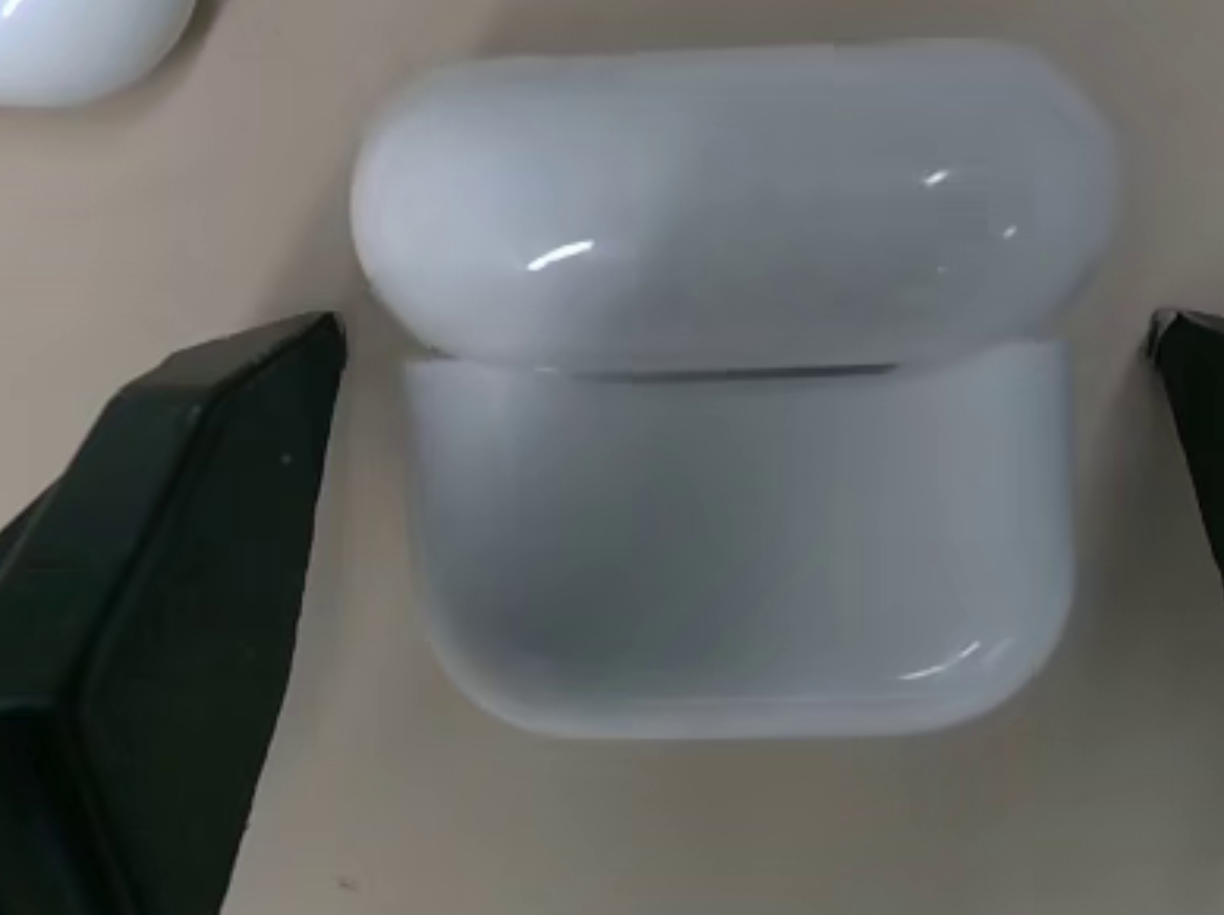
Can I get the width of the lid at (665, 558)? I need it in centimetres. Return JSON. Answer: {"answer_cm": 2.5}
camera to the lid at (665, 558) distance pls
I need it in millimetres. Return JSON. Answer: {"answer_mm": 85}
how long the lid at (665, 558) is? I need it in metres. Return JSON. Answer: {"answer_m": 0.045}
